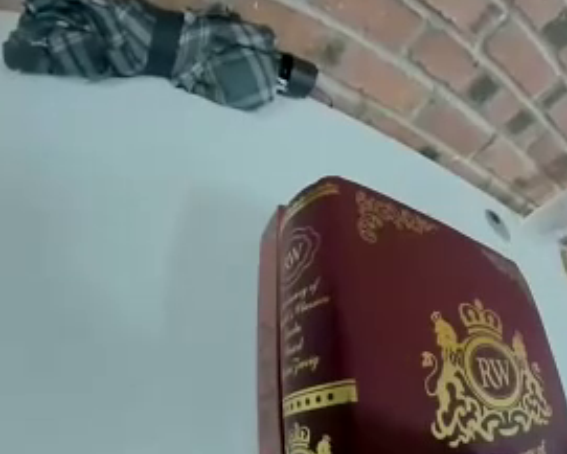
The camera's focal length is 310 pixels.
Depth reading at pixel [323, 308]?
[A] 108 mm [B] 325 mm [C] 187 mm
=> [A]
Say whether pixel [406, 264] is located less than 200 mm from the camera that shot this.
[A] No [B] Yes
=> [B]
Pixel [264, 306] and pixel [360, 371]: which one is nearer to the camera?
[A] pixel [360, 371] [B] pixel [264, 306]
=> [A]
How far is pixel [323, 308] away from pixel [406, 264]?
[A] 40 mm [B] 62 mm
=> [A]
Camera distance of pixel [488, 235]?
[A] 362 mm [B] 621 mm
=> [A]
Range to pixel [436, 88]?
[A] 79 mm [B] 38 mm [C] 346 mm [D] 166 mm
=> [C]
